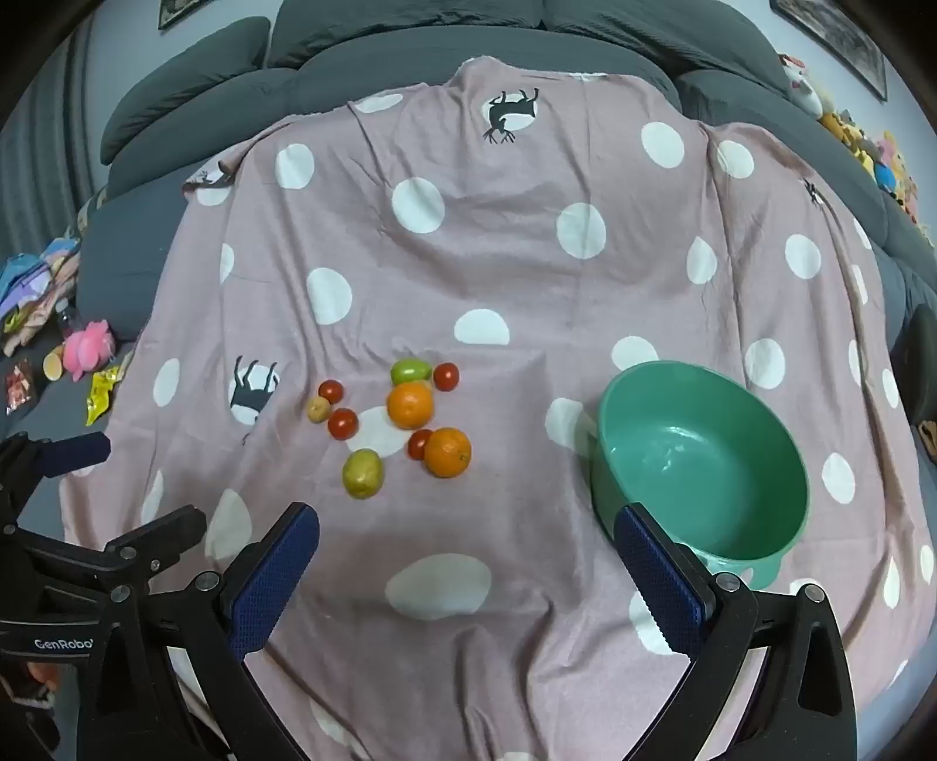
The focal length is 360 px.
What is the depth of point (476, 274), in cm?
41.8
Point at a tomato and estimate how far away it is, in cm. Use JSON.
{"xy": [343, 424], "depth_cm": 33.4}
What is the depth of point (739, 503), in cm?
25.4
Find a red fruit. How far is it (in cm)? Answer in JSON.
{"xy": [447, 373], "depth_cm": 38.4}
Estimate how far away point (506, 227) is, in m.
0.389
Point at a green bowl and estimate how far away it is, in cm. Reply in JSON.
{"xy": [688, 445], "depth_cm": 31.7}
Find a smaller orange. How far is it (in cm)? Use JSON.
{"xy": [447, 453], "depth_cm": 29.1}
